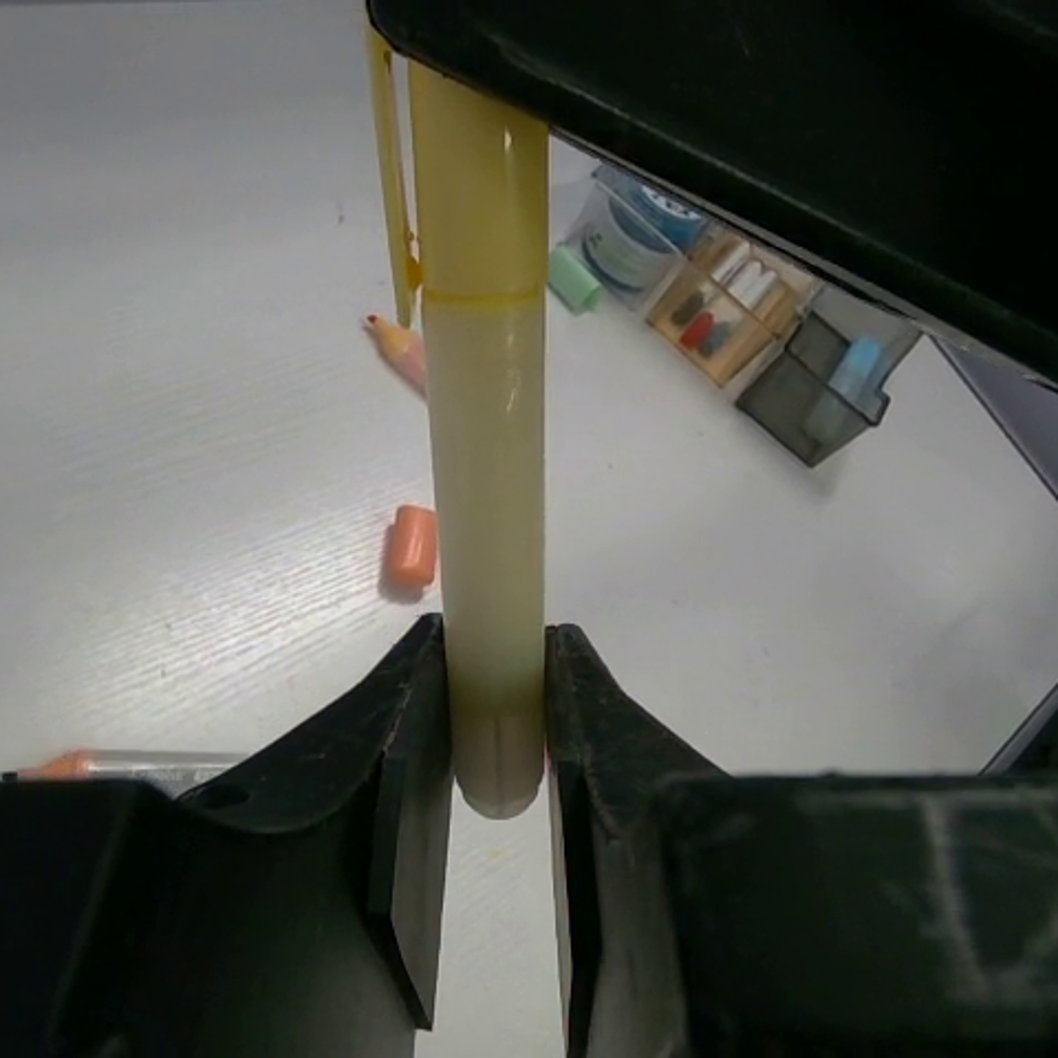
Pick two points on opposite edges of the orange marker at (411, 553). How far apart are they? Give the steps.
Real size ≈ 4.2 cm
Opposite edges: (408, 589), (415, 508)
Apparent size = √((415 − 408)² + (589 − 508)²) = 81 px
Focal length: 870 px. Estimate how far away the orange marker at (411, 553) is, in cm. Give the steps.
Distance from the camera = focal length × real size / apparent size = 870 × 4.2 / 81 = 45.1 cm
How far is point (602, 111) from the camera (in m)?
0.073
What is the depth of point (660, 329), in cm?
60.2
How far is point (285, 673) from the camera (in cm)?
39.5
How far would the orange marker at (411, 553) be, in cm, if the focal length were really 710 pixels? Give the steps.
Distance from the camera = focal length × real size / apparent size = 710 × 4.2 / 81 = 36.8 cm
